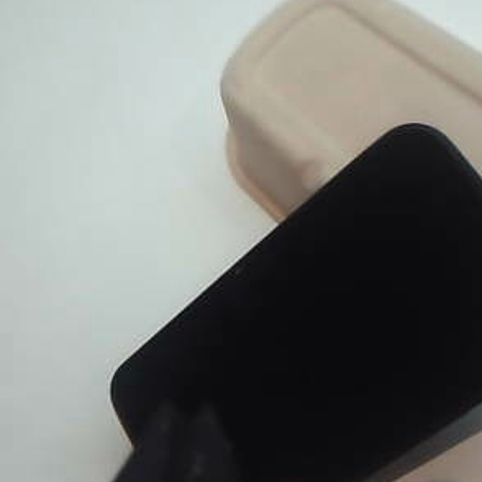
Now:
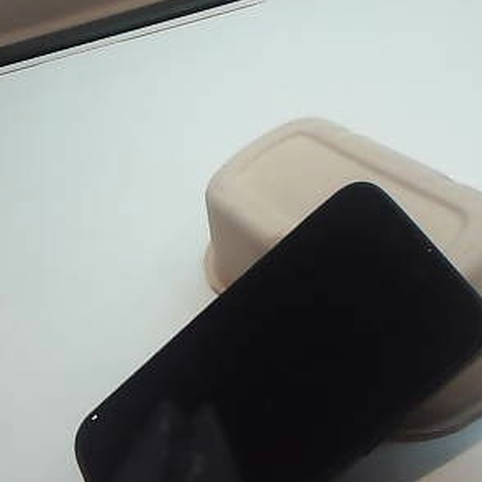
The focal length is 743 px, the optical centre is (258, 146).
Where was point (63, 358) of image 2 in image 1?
[87, 261]
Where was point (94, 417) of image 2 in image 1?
[126, 367]
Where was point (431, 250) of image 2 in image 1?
out of view
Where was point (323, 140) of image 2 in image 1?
[357, 14]
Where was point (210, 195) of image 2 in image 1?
[225, 90]
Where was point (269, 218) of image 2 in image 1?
[300, 131]
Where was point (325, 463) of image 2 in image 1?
[381, 451]
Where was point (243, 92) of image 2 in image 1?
out of view
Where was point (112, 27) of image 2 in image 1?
out of view
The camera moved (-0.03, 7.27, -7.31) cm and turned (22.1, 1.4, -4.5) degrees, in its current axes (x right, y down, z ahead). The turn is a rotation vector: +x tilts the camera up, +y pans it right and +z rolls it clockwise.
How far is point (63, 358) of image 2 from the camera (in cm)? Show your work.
Same point in image 1: (87, 261)
Lens distortion: small
Corrected for the turn = (87, 261) rotated by (-22.1, -1.4, 4.5) degrees = (18, 574)
Parallax in y = 574 - 358 = 216 px
Pixels from centre = 574 - 146 = 428 px
Depth = (focal length × move down - pixels from centre × move ahead) / parallax = (743 × 7.27 - 428 × (-7.31)) / 216 = (5401.61 - (-3128.68)) / 216 = 8530.29 / 216 = 39.5 cm
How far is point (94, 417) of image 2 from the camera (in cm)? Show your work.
Same point in image 1: (126, 367)
Lens distortion: small
Corrected for the turn = (126, 367) rotated by (-22.1, -1.4, 4.5) degrees = (41, 727)
Parallax in y = 727 - 417 = 310 px
Pixels from centre = 727 - 146 = 581 px
Depth = (focal length × move down - pixels from centre × move ahead) / parallax = (743 × 7.27 - 581 × (-7.31)) / 310 = (5401.61 - (-4247.11)) / 310 = 9648.72 / 310 = 31.1 cm
